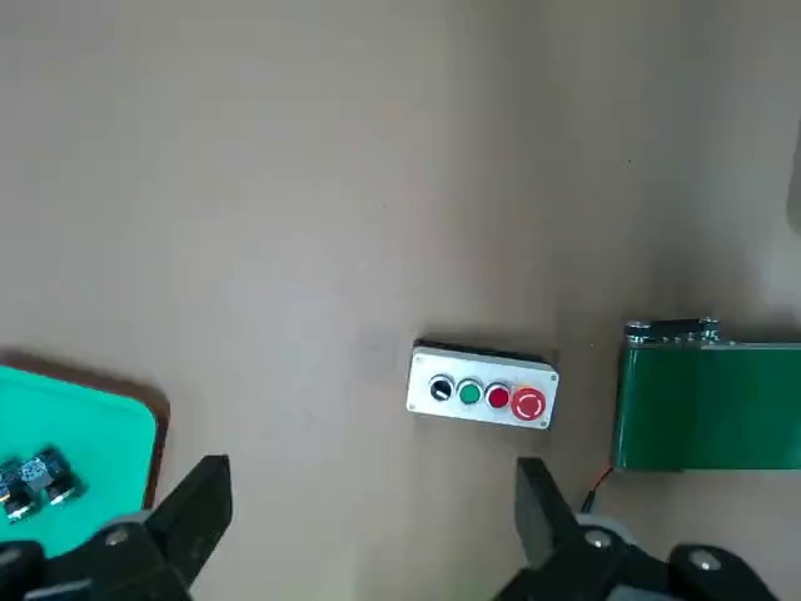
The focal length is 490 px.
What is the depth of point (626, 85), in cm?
56.4
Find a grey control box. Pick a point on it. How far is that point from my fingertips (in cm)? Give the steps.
Where the fingertips would meet: pixel (376, 465), depth ≈ 15.6 cm
Grey control box: pixel (483, 386), depth ≈ 55.9 cm
Ahead = object depth - fingertip depth = 55.9 - 15.6 = 40.3 cm
Right of the fingertips ≈ 10.2 cm
Down from the fingertips ≈ 4.0 cm
Total distance = √(ahead² + right² + down²) = √(40.3² + 10.2² + 4.0²) = 41.8 cm
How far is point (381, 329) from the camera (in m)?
0.619
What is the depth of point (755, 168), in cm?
58.1
